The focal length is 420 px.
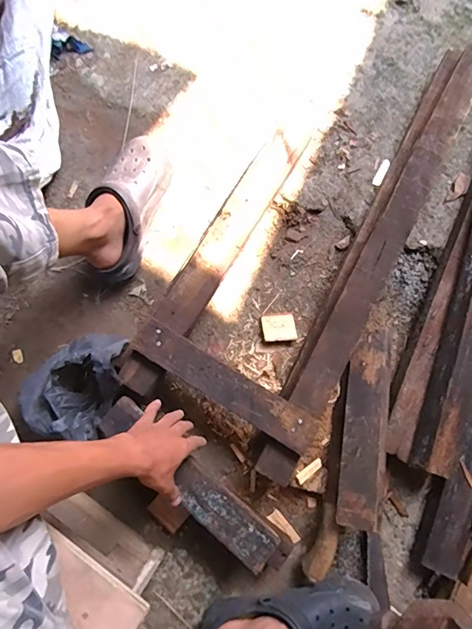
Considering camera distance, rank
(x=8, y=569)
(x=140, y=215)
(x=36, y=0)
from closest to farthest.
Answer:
(x=8, y=569)
(x=140, y=215)
(x=36, y=0)

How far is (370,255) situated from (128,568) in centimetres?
62.4

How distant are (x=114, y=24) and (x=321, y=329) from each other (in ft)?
2.941

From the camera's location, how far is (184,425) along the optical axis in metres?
0.636

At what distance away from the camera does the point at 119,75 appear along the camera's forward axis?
0.895 m

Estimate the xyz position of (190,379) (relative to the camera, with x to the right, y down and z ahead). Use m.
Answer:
(-0.071, 0.101, 0.662)

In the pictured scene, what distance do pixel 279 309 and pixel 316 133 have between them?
370 mm

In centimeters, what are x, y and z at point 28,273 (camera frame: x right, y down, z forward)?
(-26.4, -5.3, 54.1)

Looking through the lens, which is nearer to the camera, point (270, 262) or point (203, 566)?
point (203, 566)

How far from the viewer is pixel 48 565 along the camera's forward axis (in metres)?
0.417

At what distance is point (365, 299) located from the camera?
0.710 metres

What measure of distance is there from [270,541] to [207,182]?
638 mm

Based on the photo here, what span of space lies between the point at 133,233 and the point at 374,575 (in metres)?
0.697

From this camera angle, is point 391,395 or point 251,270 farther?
point 251,270

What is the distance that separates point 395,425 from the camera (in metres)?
0.695

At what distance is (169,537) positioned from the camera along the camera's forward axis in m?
0.708

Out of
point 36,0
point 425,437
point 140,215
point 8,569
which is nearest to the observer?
point 8,569

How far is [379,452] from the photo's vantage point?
0.661 meters

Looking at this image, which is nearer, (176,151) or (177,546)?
(177,546)

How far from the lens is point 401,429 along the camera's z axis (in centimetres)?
70.4

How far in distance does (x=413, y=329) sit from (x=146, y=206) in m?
0.541

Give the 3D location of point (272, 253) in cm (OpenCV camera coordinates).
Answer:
(7.2, -12.2, 84.2)

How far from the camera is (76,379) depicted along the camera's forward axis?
725 mm
